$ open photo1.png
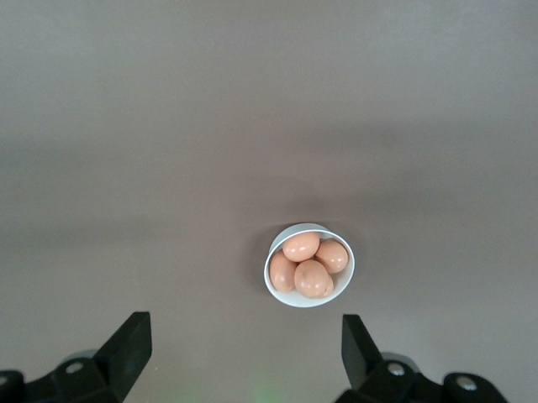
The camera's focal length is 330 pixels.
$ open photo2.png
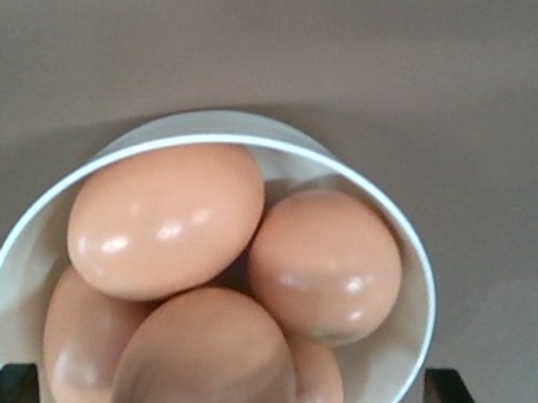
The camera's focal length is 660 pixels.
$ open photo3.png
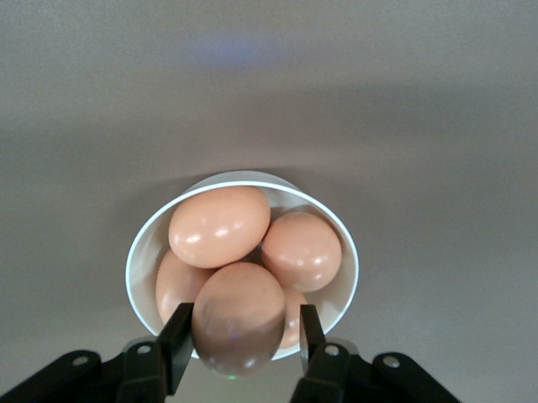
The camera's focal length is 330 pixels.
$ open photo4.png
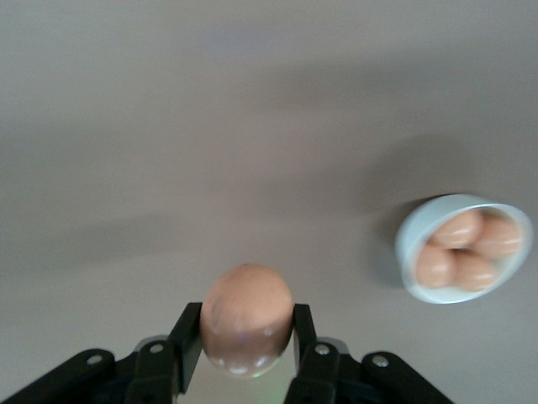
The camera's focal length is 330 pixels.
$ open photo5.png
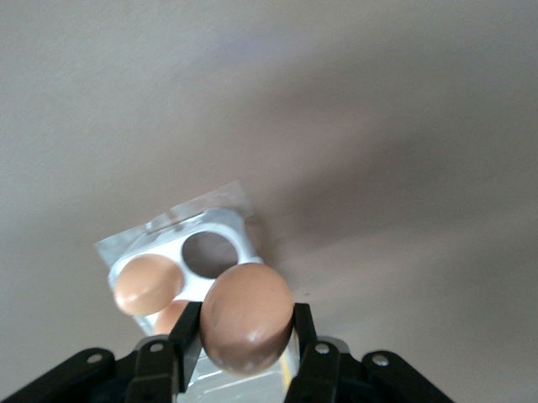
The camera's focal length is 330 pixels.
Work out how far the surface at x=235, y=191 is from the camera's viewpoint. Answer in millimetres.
Roughly 246 millimetres
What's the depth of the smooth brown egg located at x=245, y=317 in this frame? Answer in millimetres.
Roughly 137 millimetres
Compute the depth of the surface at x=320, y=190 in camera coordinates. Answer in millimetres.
Roughly 244 millimetres
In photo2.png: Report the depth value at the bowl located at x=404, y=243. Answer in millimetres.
Roughly 174 millimetres
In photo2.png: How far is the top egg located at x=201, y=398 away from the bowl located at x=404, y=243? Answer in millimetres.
Roughly 66 millimetres
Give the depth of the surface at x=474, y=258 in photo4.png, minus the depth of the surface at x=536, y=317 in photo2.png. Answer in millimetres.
77 millimetres
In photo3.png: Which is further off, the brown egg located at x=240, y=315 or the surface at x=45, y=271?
The surface at x=45, y=271
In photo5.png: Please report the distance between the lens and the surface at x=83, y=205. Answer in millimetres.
Roughly 252 millimetres
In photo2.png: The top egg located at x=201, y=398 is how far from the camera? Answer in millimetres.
Roughly 146 millimetres
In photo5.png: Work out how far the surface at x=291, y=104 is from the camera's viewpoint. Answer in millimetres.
Roughly 220 millimetres
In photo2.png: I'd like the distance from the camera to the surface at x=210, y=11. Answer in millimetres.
Roughly 177 millimetres
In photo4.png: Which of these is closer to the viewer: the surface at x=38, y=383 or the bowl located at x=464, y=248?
The surface at x=38, y=383
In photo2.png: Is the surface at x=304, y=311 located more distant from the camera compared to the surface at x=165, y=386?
Yep
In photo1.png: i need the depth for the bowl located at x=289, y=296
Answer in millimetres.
Roughly 428 millimetres
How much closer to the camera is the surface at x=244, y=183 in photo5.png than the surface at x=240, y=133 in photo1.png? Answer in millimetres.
143 millimetres
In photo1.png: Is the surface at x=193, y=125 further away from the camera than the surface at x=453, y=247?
Nope
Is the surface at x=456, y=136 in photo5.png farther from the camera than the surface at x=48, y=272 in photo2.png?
Yep
